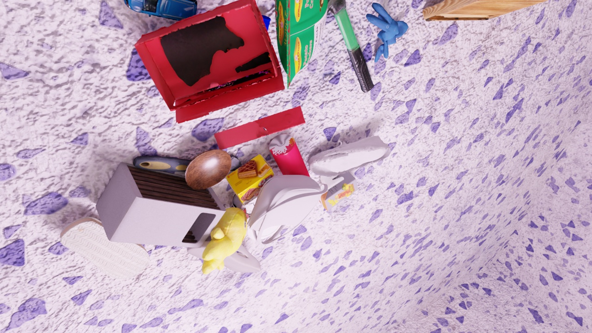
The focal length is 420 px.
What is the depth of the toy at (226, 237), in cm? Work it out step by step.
Edge pixels: (244, 211), (202, 273)
Real size parallel to the image plane ≈ 18.3 cm
Size in pixels = √((244 − 202)² + (273 − 211)²) = 75 px
Depth = focal length × real size ÷ size in pixels = 420 × 18.3 ÷ 75 = 102.5 cm
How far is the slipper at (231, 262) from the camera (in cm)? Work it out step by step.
Edge pixels: (187, 248), (260, 269)
Real size parallel to the image plane ≈ 21.4 cm
Size in pixels = √((260 − 187)² + (269 − 248)²) = 76 px
Depth = focal length × real size ÷ size in pixels = 420 × 21.4 ÷ 76 = 118.3 cm
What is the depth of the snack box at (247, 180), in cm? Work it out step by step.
Edge pixels: (234, 197), (272, 170)
Real size parallel to the image plane ≈ 11.7 cm
Size in pixels = √((272 − 234)² + (197 − 170)²) = 47 px
Depth = focal length × real size ÷ size in pixels = 420 × 11.7 ÷ 47 = 104.6 cm
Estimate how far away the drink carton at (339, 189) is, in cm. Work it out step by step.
Edge pixels: (354, 177), (323, 207)
Real size parallel to the image plane ≈ 13.6 cm
Size in pixels = √((354 − 323)² + (207 − 177)²) = 43 px
Depth = focal length × real size ÷ size in pixels = 420 × 13.6 ÷ 43 = 132.8 cm
